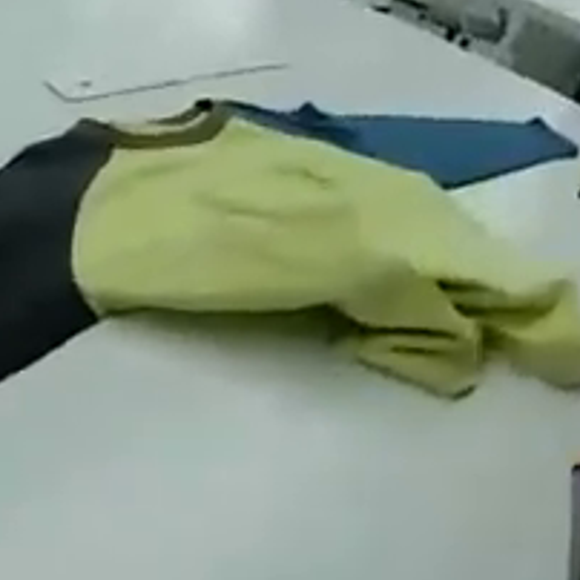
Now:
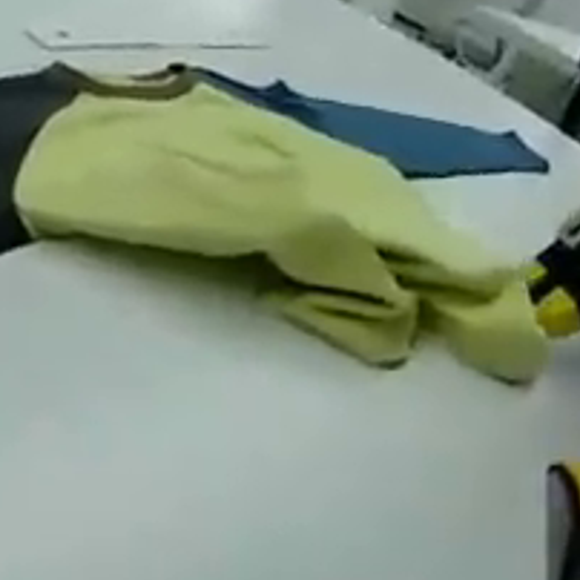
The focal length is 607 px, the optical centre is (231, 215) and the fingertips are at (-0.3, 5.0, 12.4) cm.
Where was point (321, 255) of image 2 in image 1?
[385, 296]
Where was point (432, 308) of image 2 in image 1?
[494, 331]
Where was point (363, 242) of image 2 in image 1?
[423, 278]
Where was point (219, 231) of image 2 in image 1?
[285, 286]
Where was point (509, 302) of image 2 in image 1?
[564, 312]
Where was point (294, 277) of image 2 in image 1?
[362, 322]
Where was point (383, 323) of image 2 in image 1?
[450, 353]
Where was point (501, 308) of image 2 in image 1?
[557, 320]
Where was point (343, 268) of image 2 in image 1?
[407, 306]
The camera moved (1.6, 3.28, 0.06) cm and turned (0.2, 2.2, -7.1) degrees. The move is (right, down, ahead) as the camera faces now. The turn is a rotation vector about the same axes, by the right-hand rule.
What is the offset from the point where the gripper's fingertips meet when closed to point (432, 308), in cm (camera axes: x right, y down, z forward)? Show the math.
In image 1: (494, 331)
Lens distortion: too large to triangulate
Depth ≈ 32.8 cm
Right of the camera ≈ 11.3 cm
Down from the camera ≈ 5.3 cm
From the fingertips = (right, down, depth) - fingertips = (11.3, 5.3, 32.8) - (-0.3, 5.0, 12.4) = (11.6, 0.3, 20.4) cm
Is that point where the fingertips would close? no
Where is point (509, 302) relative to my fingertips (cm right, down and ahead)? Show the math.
In image 1: (564, 312)
Lens distortion: too large to triangulate
Depth ≈ 32.8 cm
Right of the camera ≈ 16.3 cm
Down from the camera ≈ 5.1 cm
From the fingertips = (right, down, depth) - fingertips = (16.3, 5.1, 32.8) - (-0.3, 5.0, 12.4) = (16.6, 0.1, 20.4) cm
Is that point where the fingertips would close? no
